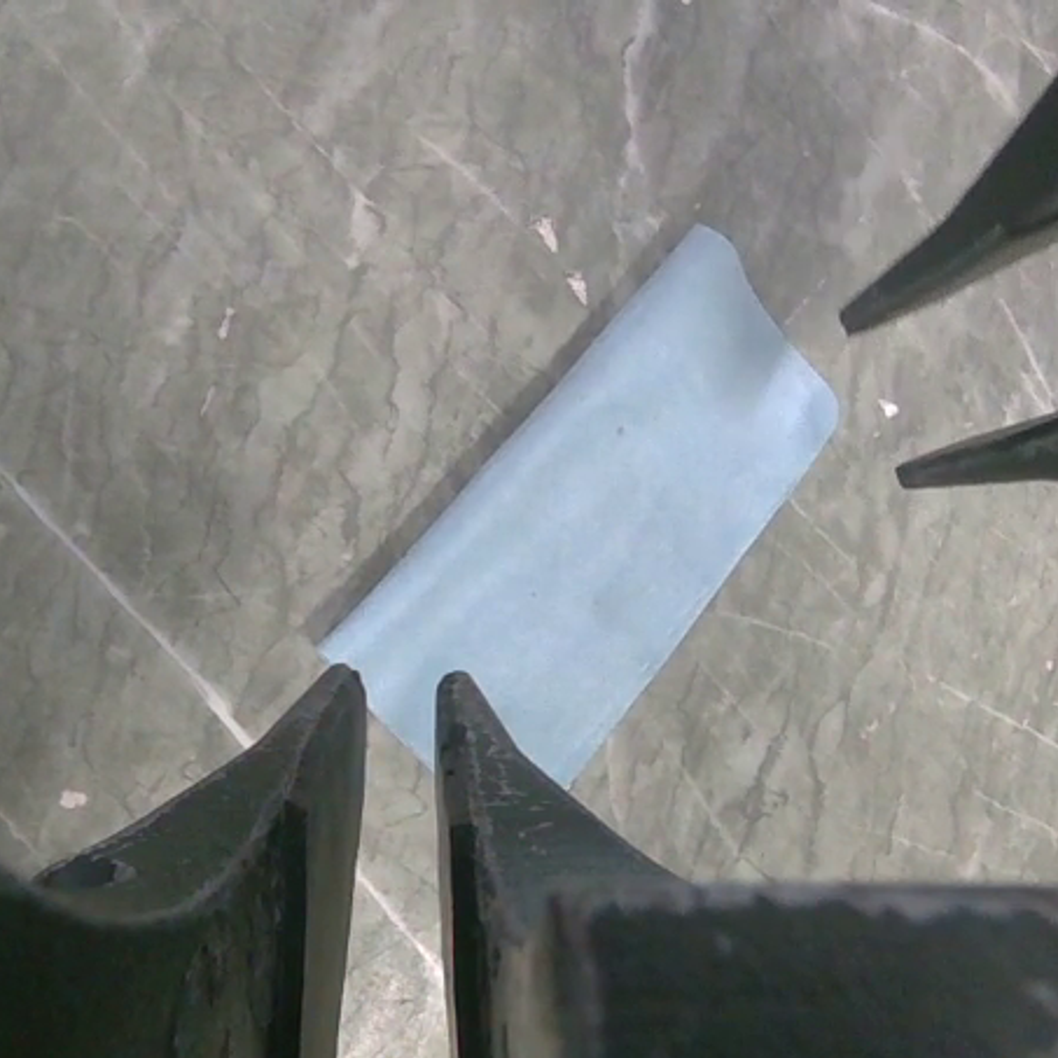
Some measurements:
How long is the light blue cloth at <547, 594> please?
About 139 millimetres.
